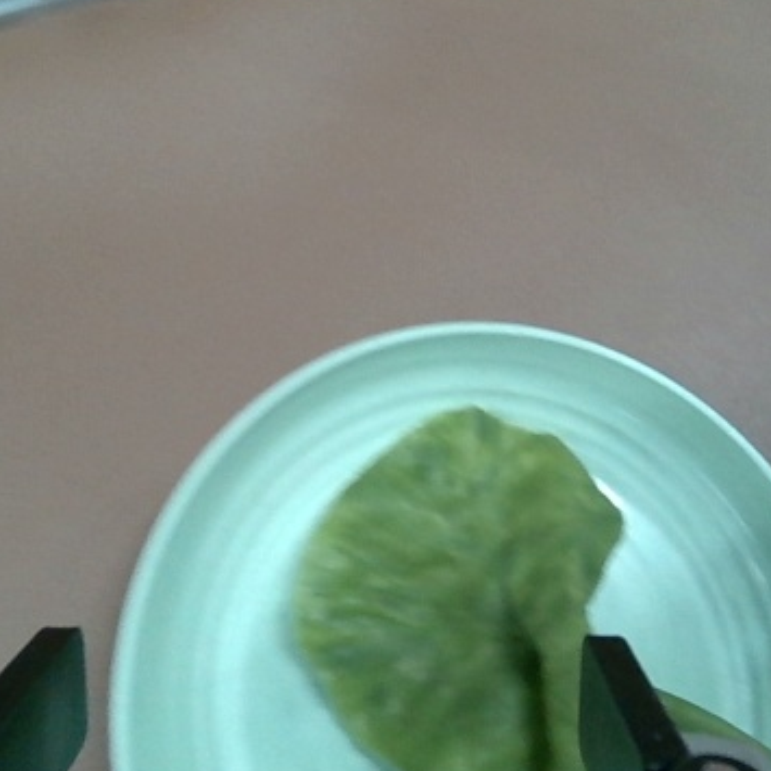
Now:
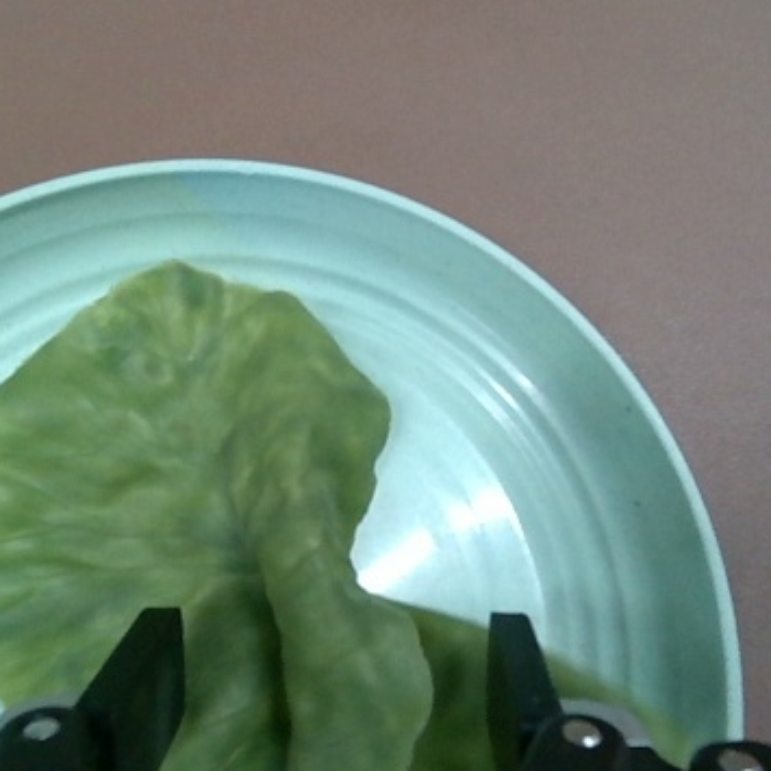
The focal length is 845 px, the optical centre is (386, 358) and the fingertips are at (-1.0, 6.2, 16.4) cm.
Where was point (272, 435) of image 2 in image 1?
[552, 549]
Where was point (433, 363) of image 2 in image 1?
[644, 483]
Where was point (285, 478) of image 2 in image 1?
[566, 583]
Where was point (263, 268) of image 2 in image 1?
[518, 401]
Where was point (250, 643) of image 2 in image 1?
[519, 696]
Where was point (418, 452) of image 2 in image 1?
[633, 553]
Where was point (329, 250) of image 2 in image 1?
[567, 391]
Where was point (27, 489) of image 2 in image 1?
[360, 561]
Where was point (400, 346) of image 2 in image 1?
[619, 468]
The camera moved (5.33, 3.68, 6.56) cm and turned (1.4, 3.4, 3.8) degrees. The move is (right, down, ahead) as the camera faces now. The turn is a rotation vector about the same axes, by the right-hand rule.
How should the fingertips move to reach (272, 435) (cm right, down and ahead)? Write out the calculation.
Match in image 1: (552, 549)
Lens distortion: small
Corrected for the turn = (552, 549) rotated by (-1.4, -3.4, -3.8) degrees = (514, 559)
Shift in x = 514 - 272 = 242 px
Pixels from centre = 514 - 386 = 128 px
Depth = (focal length × move right - pixels from centre × move ahead) / shift = (845 × 5.33 - 128 × 6.56) / 242 = (4503.85 - 839.68) / 242 = 3664.17 / 242 = 15.1 cm
Right of the camera = (x - centre x) × depth / focal length = (272 - 386) × 15.1 / 845 = -2.0 cm
Down from the camera = (y - centre y) × depth / focal length = (435 - 358) × 15.1 / 845 = 1.4 cm
From the fingertips = (right, down, depth) - fingertips = (-2.0, 1.4, 15.1) - (-1.0, 6.2, 16.4) = (-1.0, -4.8, -1.3) cm
Would the fingertips close on that exact spot? no
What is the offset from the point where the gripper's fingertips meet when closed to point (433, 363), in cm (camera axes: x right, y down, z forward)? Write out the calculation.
Match in image 1: (644, 483)
Lens distortion: small
Corrected for the turn = (644, 483) rotated by (-1.4, -3.4, -3.8) degrees = (599, 486)
Shift in x = 599 - 433 = 166 px
Pixels from centre = 599 - 386 = 213 px
Depth = (focal length × move right - pixels from centre × move ahead) / shift = (845 × 5.33 - 213 × 6.56) / 166 = (4503.85 - 1397.28) / 166 = 3106.57 / 166 = 18.7 cm
Right of the camera = (x - centre x) × depth / focal length = (433 - 386) × 18.7 / 845 = 1.0 cm
Down from the camera = (y - centre y) × depth / focal length = (363 - 358) × 18.7 / 845 = 0.1 cm
From the fingertips = (right, down, depth) - fingertips = (1.0, 0.1, 18.7) - (-1.0, 6.2, 16.4) = (2.0, -6.1, 2.3) cm
Would the fingertips close on that exact spot? no
